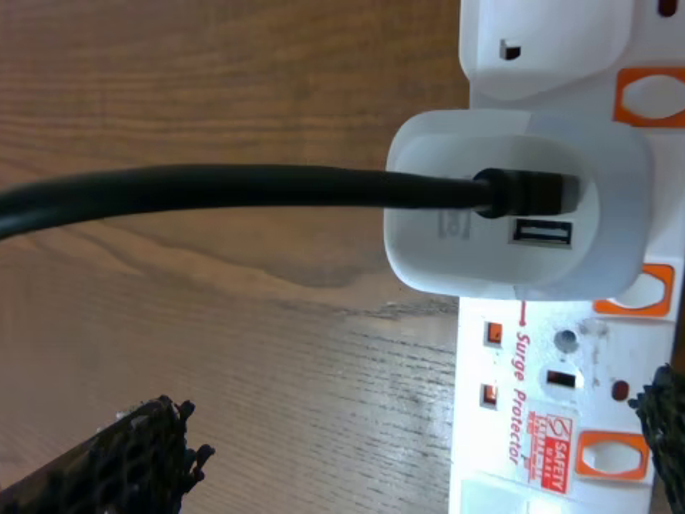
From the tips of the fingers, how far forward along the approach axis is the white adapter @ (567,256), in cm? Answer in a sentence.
The white adapter @ (567,256) lies ahead of the gripper tips, along the gripper axis, by 2.7 cm.
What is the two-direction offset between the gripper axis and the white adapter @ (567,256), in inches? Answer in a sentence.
The gripper should go 1.6 in to the right and 1.0 in up.
